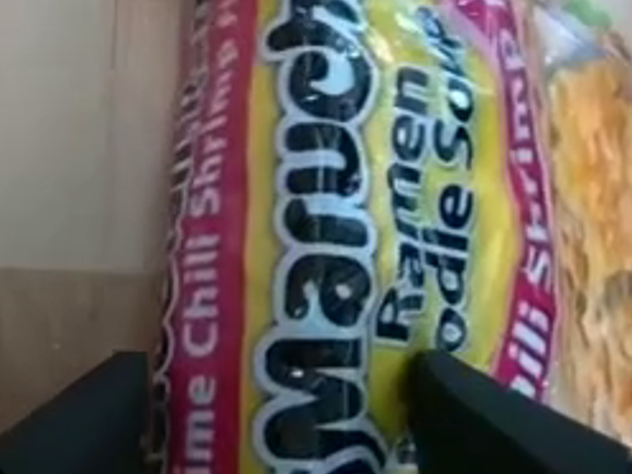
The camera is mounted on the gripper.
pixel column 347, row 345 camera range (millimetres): 95
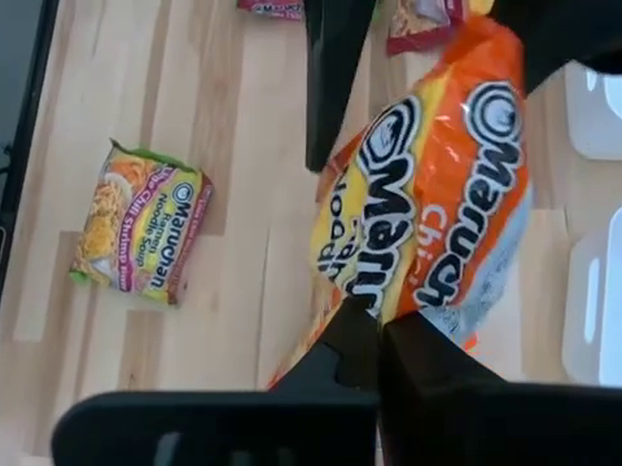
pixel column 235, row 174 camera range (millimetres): 410
